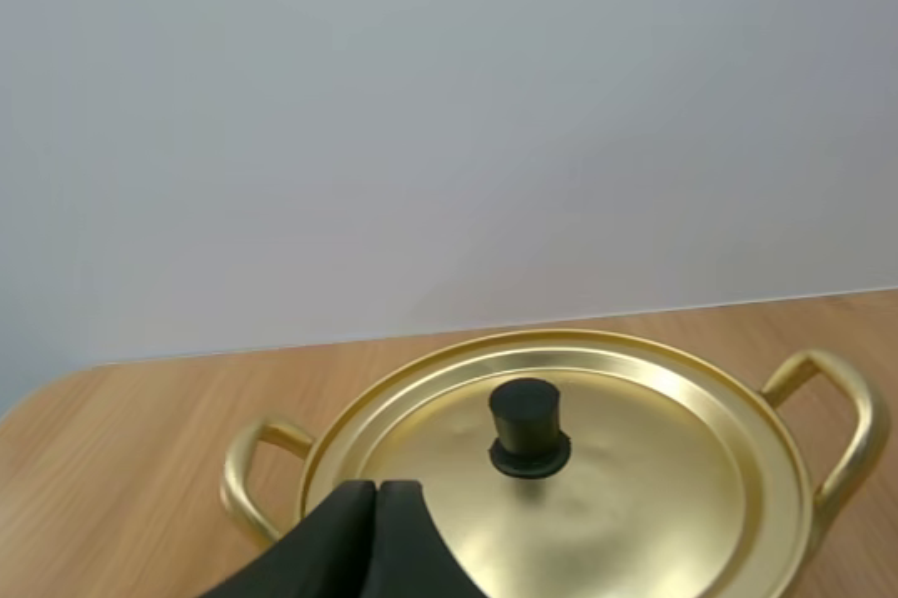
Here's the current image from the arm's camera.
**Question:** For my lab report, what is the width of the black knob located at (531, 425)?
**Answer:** approx. 2.1 cm

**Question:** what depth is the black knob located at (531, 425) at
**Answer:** approx. 20.7 cm

